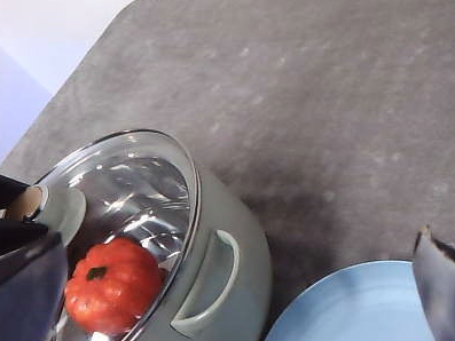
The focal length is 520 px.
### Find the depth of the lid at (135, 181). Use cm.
49.6 centimeters.

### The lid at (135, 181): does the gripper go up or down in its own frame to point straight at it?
It's down in the gripper's frame.

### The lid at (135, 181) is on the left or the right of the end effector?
Should be left.

